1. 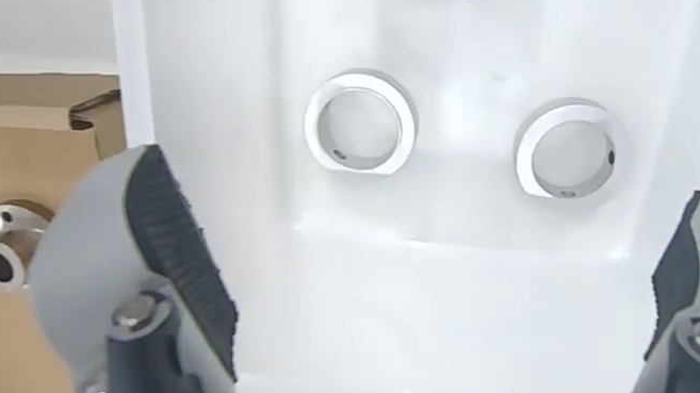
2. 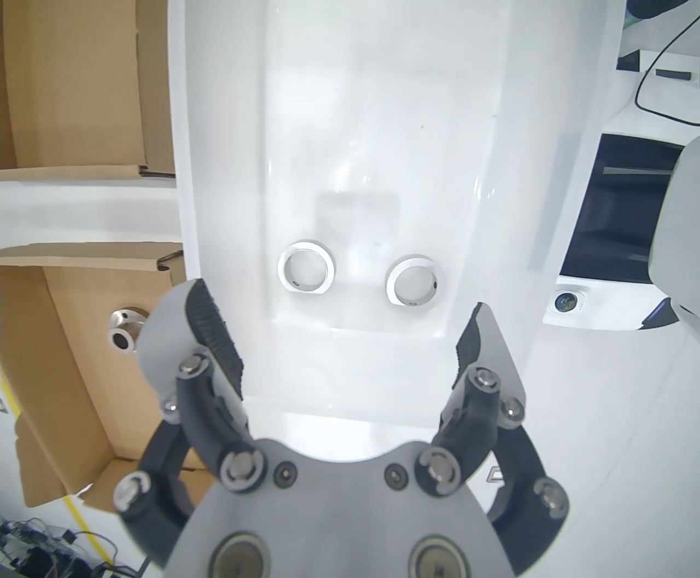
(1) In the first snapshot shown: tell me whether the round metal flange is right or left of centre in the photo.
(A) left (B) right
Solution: A
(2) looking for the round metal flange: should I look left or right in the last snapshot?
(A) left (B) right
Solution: A
